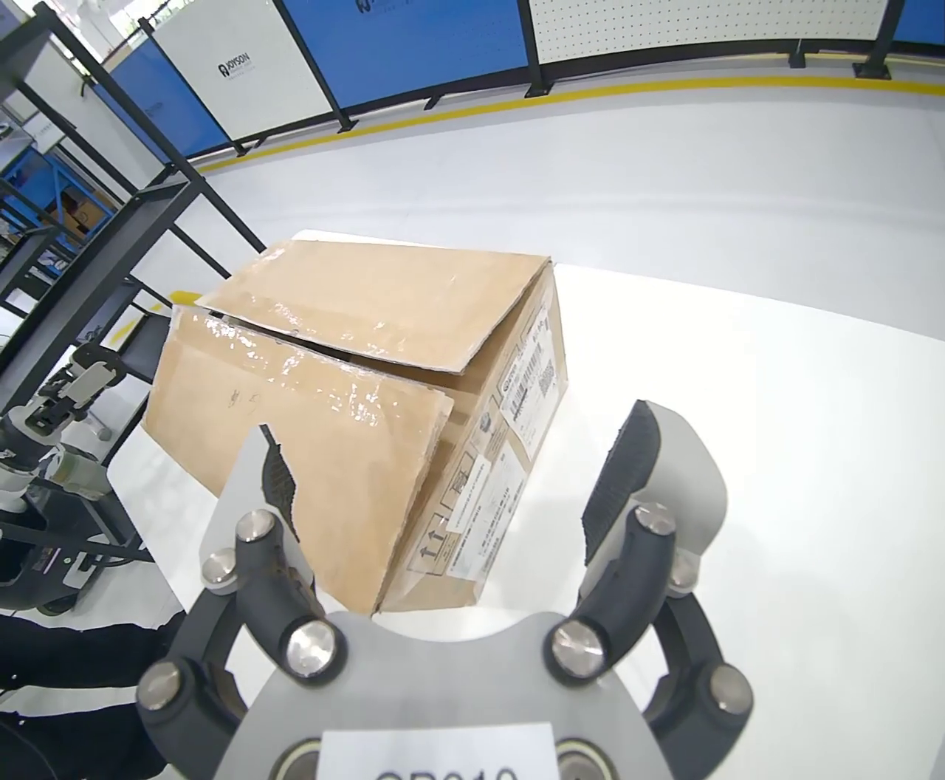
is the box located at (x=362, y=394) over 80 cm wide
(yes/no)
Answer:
no
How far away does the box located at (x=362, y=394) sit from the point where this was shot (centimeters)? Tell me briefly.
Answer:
Roughly 20.5 cm from the viewpoint.
